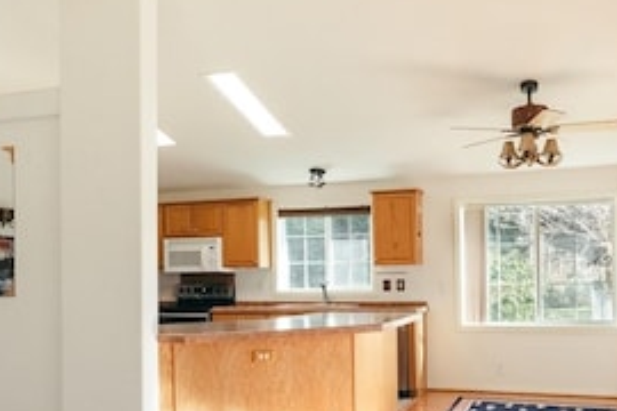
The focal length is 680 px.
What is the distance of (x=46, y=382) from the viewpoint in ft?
12.2

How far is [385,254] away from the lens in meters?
7.12

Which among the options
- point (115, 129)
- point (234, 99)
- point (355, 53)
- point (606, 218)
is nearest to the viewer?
point (115, 129)

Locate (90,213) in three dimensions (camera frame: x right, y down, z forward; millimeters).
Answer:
(-1141, 53, 3622)

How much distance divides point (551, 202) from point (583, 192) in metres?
0.31

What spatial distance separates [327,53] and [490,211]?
3.08 m

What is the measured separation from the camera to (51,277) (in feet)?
12.4

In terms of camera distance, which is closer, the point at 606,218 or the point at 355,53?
the point at 355,53

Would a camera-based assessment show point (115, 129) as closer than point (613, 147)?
Yes

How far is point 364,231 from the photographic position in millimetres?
7558

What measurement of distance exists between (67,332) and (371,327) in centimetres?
210

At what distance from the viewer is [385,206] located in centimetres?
717

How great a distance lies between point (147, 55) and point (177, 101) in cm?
211

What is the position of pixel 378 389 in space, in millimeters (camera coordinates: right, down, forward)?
(536, 1407, 5065)

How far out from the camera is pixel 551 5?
4193 millimetres

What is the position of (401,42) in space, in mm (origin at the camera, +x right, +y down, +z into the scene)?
(628, -1078, 4699)

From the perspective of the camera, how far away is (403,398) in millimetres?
6457

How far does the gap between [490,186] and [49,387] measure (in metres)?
4.90

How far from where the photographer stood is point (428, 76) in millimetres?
5114

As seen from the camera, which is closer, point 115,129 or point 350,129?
point 115,129

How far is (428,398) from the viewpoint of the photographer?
21.3ft

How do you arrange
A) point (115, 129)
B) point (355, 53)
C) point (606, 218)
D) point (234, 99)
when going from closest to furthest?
point (115, 129) < point (355, 53) < point (234, 99) < point (606, 218)

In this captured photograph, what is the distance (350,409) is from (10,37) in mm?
3491
